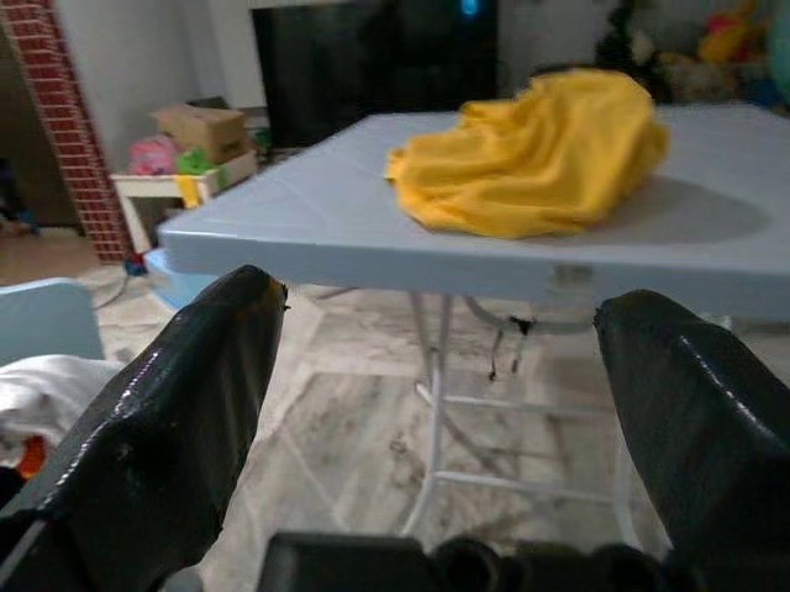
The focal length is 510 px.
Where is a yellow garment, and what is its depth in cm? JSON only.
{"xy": [541, 163], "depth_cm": 44.2}
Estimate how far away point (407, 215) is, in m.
0.495
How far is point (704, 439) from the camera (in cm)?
6.7
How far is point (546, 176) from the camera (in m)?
0.424
